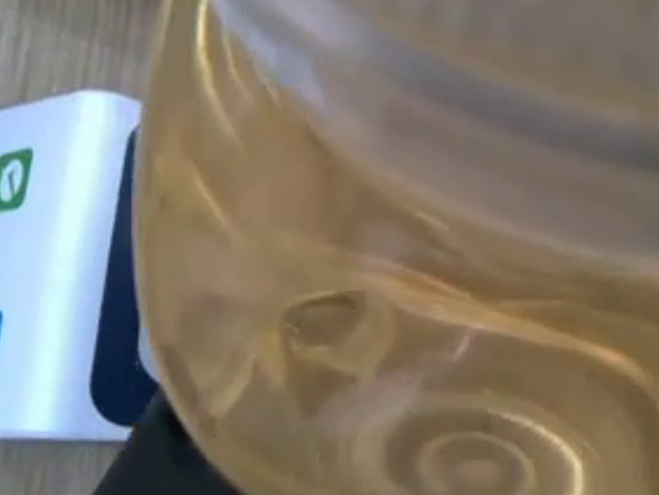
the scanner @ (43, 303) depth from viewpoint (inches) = 7.9
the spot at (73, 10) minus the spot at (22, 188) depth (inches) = 2.0
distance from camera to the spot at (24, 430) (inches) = 7.6
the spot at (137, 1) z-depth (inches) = 11.3
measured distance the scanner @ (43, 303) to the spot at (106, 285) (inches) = 0.6
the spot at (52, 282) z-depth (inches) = 7.9
